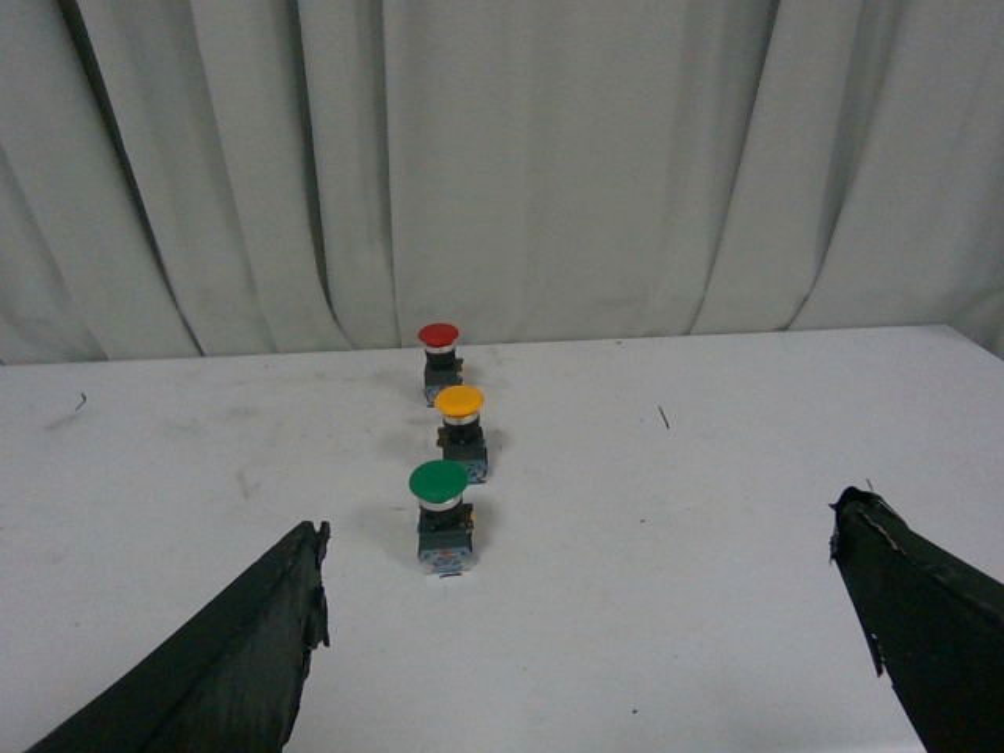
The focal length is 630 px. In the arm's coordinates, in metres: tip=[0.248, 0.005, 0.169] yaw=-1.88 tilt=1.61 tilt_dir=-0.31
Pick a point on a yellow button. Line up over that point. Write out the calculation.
Yellow button: pixel (461, 400)
Spot straight below the gripper: below the image
Error right in the image ≈ -0.044 m
Error up in the image ≈ 0.341 m
Image right, in the arm's axes = (cos(yaw), sin(yaw)) = (cos(-1.88), sin(-1.88)) = (-0.304, -0.953)
Image up, in the arm's axes = (-sin(yaw), cos(yaw)) = (0.953, -0.304)
Move = error right × image right + error up × image up = -0.044 × (-0.304, -0.953) + 0.341 × (0.953, -0.304) = (0.338, -0.062) m
Target = tip + move = (0.248, 0.005) + (0.338, -0.062) = (0.586, -0.057) m
Length of the move = √(0.338² + (-0.062)²) = 0.344 m
Lined up before moving (within 0.02 m)? 0.344 ≥ 0.02, so no
